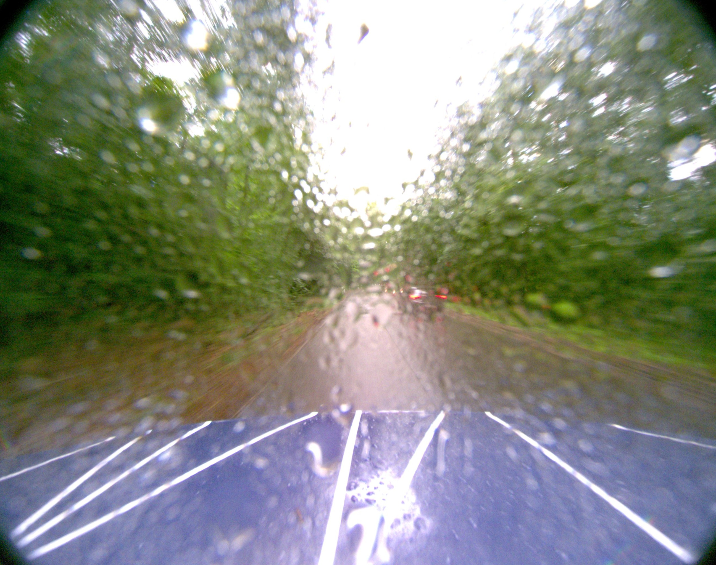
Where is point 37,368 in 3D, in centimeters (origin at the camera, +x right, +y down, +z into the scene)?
(-456, 119, 357)

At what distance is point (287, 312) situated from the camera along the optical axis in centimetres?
1406

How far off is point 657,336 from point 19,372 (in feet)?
40.5

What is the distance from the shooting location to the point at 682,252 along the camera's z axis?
687cm

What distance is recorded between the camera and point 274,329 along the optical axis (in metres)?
10.6

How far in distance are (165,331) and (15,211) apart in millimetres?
4164

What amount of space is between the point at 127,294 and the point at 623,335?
12.4 meters

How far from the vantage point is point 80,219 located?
6.64 meters

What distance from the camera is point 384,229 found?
41.6 m

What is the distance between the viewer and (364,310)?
15.3m

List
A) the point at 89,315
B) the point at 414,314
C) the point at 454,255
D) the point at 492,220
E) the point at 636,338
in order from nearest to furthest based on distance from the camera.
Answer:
the point at 89,315 < the point at 636,338 < the point at 414,314 < the point at 492,220 < the point at 454,255

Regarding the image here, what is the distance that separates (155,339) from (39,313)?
2.14m

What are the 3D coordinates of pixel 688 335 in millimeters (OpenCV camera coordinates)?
(7932, 1219, 6060)

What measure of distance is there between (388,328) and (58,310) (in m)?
8.30

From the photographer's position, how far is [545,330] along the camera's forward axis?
867 centimetres

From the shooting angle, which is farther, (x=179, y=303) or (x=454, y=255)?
(x=454, y=255)

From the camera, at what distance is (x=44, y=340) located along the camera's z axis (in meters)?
3.94

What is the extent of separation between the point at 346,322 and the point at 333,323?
0.77m

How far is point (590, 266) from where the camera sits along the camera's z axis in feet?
24.4

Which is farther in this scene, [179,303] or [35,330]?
[179,303]

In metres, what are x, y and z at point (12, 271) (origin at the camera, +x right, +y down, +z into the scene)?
(-5.38, -0.21, 3.89)

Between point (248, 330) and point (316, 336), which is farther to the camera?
point (248, 330)

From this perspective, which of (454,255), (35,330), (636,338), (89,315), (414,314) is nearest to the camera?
(35,330)
